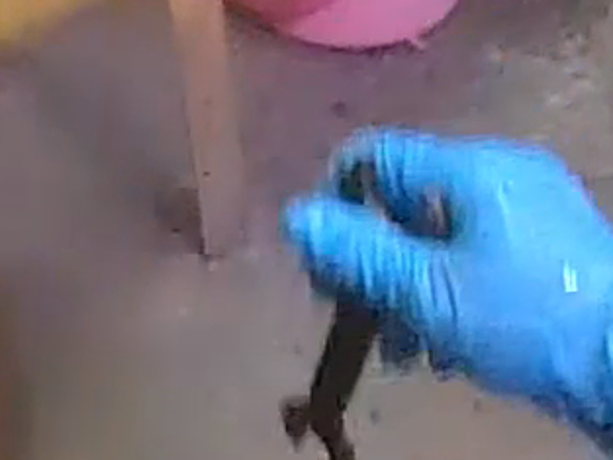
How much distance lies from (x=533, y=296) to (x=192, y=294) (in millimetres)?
524

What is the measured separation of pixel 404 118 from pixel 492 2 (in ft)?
0.734

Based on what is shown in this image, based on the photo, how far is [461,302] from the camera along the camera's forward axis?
360mm

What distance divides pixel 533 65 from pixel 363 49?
0.144 metres

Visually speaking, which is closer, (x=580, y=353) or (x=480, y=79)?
(x=580, y=353)

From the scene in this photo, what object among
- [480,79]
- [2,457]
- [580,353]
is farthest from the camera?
[480,79]

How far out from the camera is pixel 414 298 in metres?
0.367

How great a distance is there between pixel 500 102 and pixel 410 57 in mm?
94

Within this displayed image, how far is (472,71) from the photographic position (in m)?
1.041

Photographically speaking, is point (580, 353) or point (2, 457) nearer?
point (580, 353)

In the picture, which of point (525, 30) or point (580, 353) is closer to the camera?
point (580, 353)

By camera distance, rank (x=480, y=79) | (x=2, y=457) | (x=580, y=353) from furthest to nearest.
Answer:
(x=480, y=79) > (x=2, y=457) > (x=580, y=353)

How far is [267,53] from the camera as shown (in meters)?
1.035

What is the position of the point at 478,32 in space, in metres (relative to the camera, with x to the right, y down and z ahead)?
(0.150, -0.173, 1.094)

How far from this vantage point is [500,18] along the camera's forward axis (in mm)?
1122

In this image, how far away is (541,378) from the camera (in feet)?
1.154

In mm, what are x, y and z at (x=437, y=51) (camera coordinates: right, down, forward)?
(111, -151, 1060)

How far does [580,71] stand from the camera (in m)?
1.055

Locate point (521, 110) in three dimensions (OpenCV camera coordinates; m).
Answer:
(0.171, -0.095, 0.997)

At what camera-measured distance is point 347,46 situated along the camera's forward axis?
102.6 centimetres

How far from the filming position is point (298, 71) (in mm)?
1025

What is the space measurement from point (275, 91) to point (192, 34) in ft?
0.855

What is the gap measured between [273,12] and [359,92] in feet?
0.331
